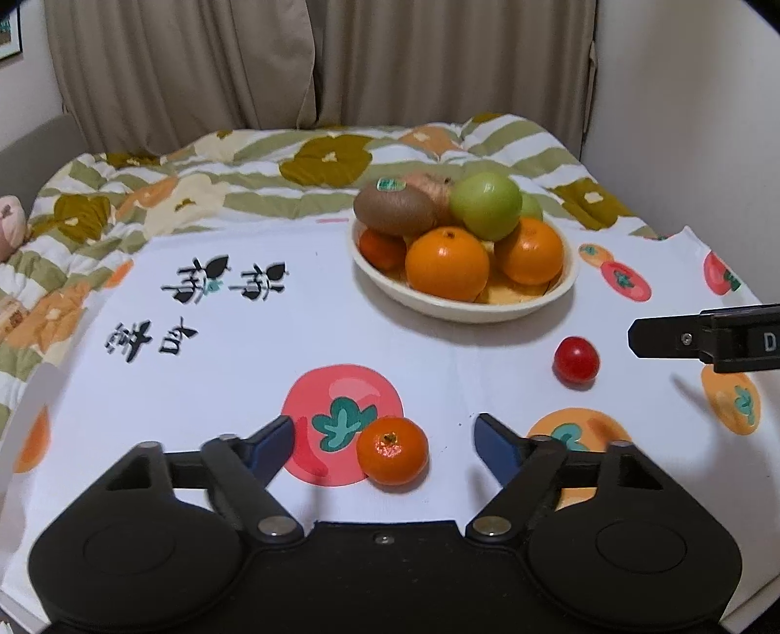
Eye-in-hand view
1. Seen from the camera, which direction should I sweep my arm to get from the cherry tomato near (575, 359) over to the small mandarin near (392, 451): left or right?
Left
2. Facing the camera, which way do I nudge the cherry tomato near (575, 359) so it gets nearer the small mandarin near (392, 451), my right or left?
Right
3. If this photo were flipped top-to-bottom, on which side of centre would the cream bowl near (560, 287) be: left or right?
Right
